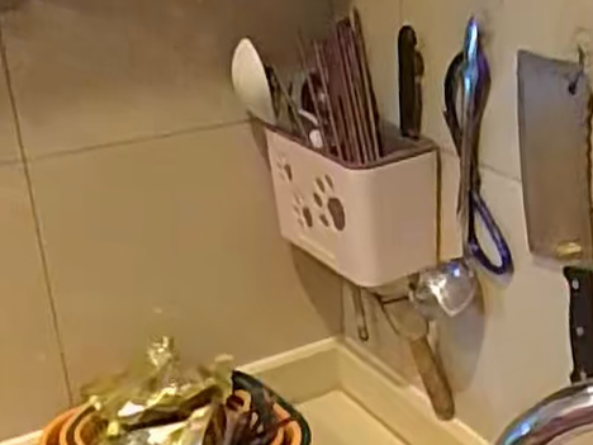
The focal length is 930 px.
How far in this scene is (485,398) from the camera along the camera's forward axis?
947mm

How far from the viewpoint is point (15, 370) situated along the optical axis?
3.320 ft

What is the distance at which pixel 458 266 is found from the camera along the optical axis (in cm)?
89.0

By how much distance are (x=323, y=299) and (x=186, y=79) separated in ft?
0.992

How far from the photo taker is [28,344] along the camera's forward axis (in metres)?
1.017

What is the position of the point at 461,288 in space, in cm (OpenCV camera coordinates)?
(16.2, 6.5, 88.8)

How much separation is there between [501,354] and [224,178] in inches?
14.82

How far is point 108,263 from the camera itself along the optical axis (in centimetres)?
114.9

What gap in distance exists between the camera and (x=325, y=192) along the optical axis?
93.0 centimetres

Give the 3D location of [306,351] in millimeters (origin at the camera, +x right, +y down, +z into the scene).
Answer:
(14, 162, 1146)

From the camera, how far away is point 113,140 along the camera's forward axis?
107.4 cm

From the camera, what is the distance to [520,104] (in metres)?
0.803

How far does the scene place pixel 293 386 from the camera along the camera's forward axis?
113.3 cm

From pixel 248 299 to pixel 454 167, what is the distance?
14.00 inches

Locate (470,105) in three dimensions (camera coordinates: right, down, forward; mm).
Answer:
(165, -108, 871)
